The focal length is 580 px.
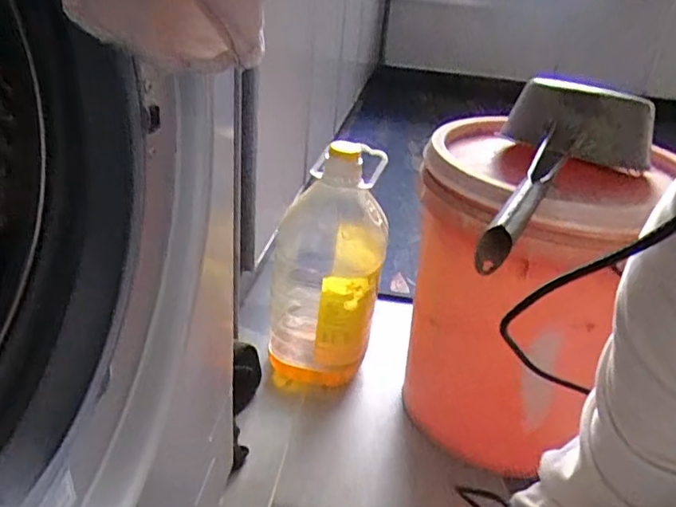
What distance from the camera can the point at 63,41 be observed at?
299 mm

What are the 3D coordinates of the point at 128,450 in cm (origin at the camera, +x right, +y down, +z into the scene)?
(-13.5, 12.7, 37.5)

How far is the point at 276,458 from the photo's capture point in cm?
72.9

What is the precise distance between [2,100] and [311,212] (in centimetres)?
43.0

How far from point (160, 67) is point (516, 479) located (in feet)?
2.085

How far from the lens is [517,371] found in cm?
69.5

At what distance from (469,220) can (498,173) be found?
0.500 ft

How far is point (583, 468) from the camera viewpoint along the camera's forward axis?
339mm

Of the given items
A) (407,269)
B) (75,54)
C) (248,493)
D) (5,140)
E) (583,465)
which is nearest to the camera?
(75,54)

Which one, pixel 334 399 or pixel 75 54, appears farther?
pixel 334 399

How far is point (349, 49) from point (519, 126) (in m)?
1.657

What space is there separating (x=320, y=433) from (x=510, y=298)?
0.309 m

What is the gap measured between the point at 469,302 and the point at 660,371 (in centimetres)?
43.5

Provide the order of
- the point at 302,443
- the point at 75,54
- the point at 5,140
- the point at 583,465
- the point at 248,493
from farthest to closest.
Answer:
the point at 302,443 → the point at 248,493 → the point at 5,140 → the point at 583,465 → the point at 75,54

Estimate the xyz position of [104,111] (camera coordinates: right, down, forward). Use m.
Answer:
(-0.139, -0.085, 0.346)

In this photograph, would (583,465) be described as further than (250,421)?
No

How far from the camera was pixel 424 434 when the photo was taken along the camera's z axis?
2.573ft

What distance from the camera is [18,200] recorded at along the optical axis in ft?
1.632

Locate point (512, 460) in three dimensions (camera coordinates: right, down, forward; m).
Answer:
(0.216, 0.256, 0.720)

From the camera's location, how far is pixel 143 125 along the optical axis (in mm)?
348

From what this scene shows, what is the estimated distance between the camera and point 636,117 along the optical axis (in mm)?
623

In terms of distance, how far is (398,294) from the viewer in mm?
1079

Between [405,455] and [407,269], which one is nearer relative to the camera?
[405,455]
